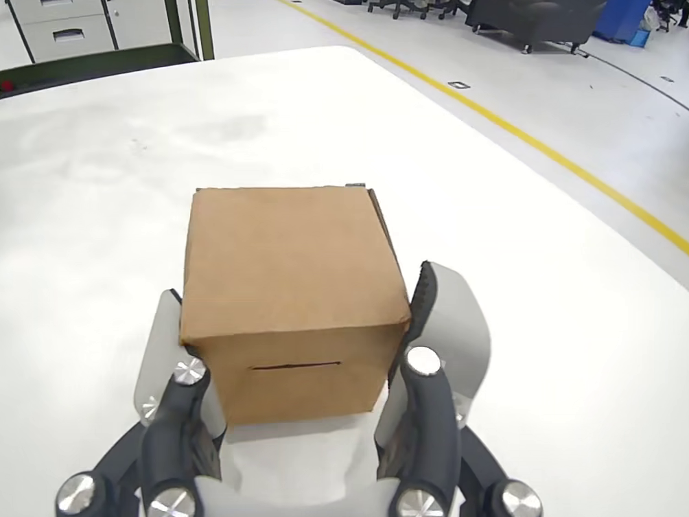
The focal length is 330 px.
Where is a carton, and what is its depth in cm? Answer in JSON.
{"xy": [291, 281], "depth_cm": 11.3}
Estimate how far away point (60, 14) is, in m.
1.226
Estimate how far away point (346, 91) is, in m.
0.414
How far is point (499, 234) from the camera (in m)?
0.256
